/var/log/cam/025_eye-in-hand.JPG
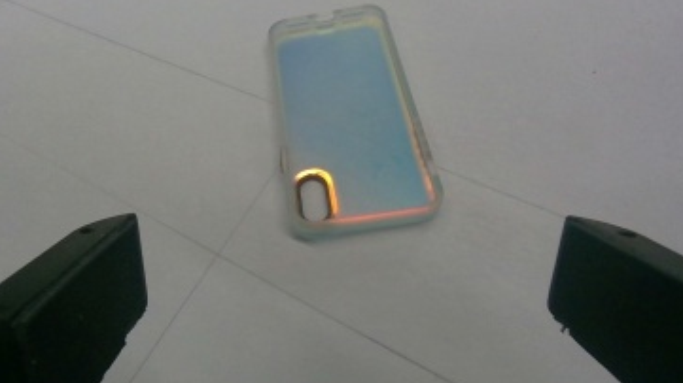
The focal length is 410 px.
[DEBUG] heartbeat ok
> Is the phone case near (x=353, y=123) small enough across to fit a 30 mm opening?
no
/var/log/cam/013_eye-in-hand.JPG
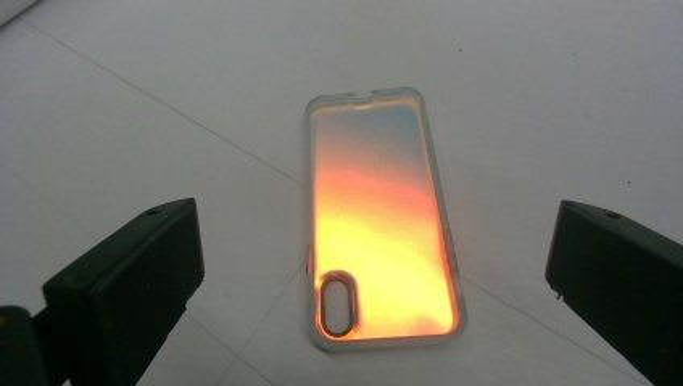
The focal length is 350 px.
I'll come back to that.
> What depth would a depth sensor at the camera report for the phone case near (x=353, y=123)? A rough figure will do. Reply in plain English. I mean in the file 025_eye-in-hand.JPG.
230 mm from the camera.
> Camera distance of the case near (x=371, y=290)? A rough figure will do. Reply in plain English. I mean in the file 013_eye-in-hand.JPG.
Depth: 179 mm.
